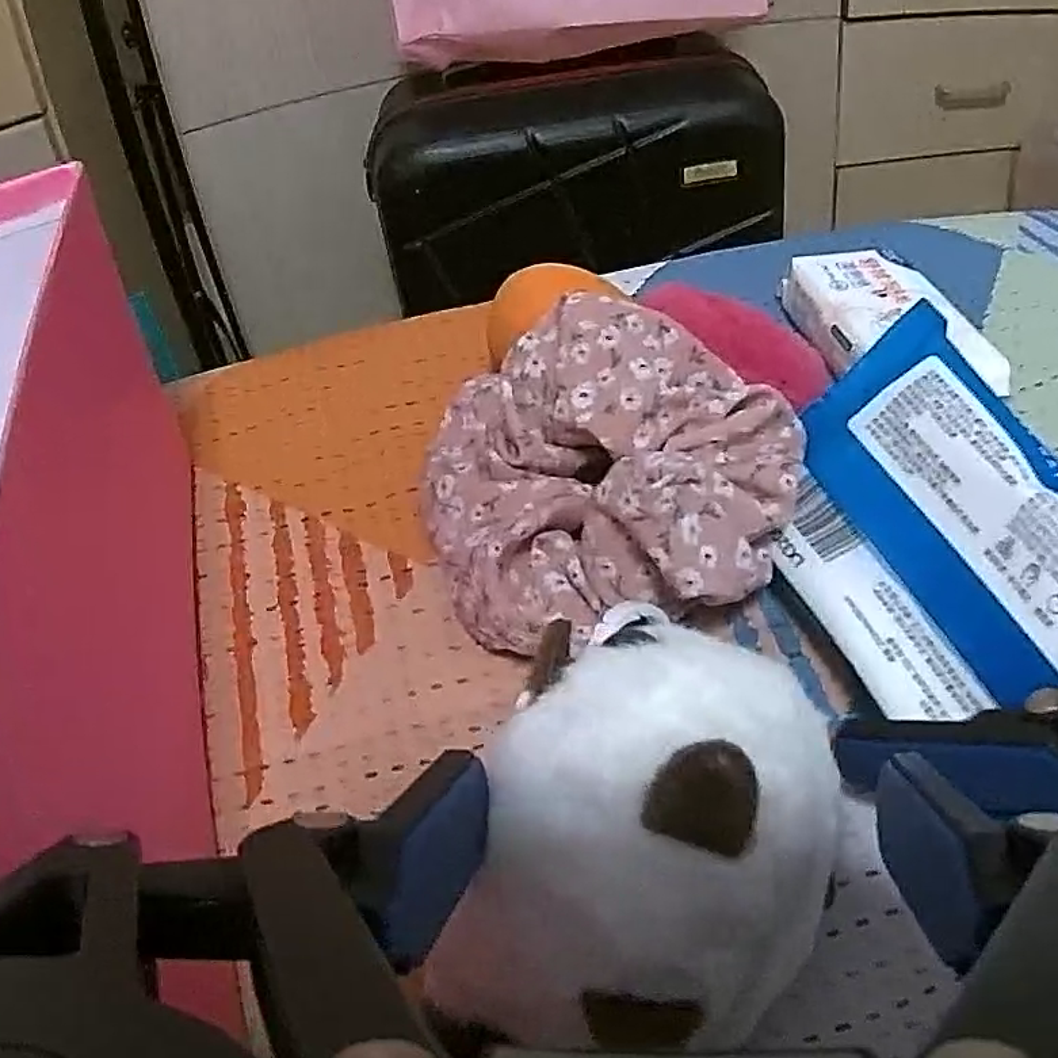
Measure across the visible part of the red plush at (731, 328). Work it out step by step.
Actual size ≈ 5.0 cm
Edges: (666, 281), (820, 392)
Apparent size = sqrt((820 - 666)^2 + (392 - 281)^2) = 190 px
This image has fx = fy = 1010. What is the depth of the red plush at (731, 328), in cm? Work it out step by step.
Depth = focal length * actual size / apparent size = 1010 * 5.0 / 190 = 26.6 cm
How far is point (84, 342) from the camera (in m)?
0.199
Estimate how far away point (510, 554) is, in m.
0.232
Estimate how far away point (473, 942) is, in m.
0.145
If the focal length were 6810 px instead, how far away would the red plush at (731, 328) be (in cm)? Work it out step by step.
Depth = focal length * actual size / apparent size = 6810 * 5.0 / 190 = 179.2 cm
